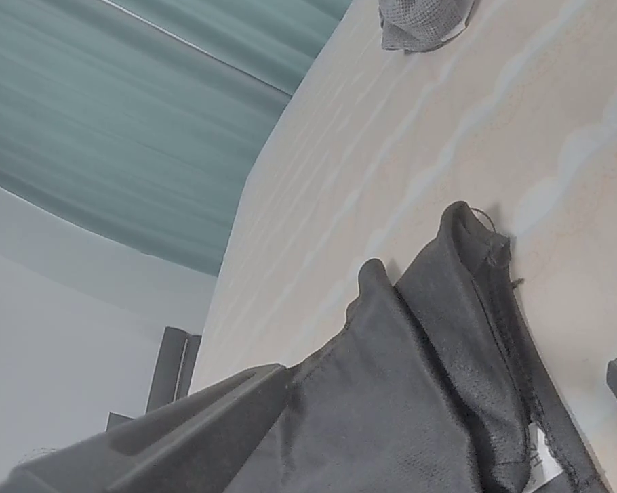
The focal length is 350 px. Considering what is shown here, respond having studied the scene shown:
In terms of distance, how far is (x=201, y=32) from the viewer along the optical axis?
55.81 inches

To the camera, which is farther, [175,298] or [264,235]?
[175,298]

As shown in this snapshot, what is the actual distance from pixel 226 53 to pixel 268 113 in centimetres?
34.5

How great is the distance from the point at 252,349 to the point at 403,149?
0.328 m

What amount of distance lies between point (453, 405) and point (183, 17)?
173.2cm

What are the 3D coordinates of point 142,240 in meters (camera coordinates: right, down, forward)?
(-1.183, -0.022, 2.556)

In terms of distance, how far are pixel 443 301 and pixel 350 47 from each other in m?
0.603

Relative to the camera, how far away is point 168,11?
4.456 feet

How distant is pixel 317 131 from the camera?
1.750ft

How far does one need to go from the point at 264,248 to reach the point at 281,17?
1193mm

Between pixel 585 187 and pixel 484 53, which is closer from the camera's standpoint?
pixel 585 187

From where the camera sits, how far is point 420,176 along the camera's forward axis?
0.211 meters

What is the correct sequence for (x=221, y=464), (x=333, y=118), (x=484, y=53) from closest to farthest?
(x=221, y=464), (x=484, y=53), (x=333, y=118)

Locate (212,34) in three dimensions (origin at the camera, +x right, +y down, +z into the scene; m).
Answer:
(-0.474, -0.884, 1.421)

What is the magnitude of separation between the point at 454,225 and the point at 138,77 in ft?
6.244

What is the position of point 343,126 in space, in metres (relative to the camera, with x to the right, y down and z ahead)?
(0.037, -0.142, 0.410)

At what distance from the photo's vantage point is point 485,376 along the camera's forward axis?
11.0cm

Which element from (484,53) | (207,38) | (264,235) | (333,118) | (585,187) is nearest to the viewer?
(585,187)

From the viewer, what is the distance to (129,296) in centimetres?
250.1

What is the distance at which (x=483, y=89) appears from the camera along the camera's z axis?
0.175m

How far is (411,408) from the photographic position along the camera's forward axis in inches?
5.40

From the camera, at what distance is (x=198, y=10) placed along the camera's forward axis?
134.5 centimetres

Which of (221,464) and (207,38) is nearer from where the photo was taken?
(221,464)
